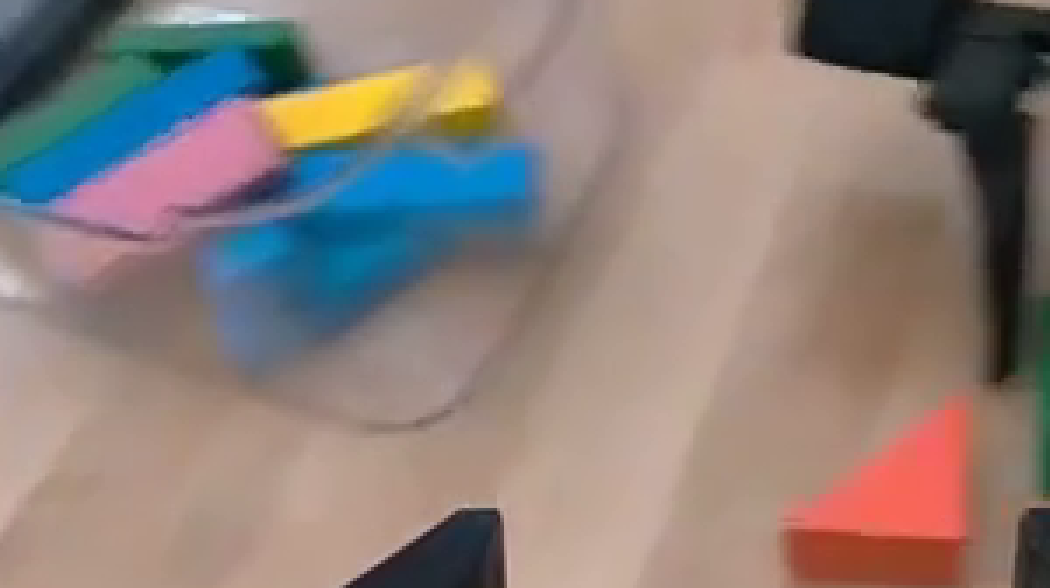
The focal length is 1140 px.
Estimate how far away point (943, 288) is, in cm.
33.0
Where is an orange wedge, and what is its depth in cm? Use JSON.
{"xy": [901, 498], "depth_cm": 26.9}
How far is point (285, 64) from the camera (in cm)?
40.5
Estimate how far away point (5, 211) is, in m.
0.360
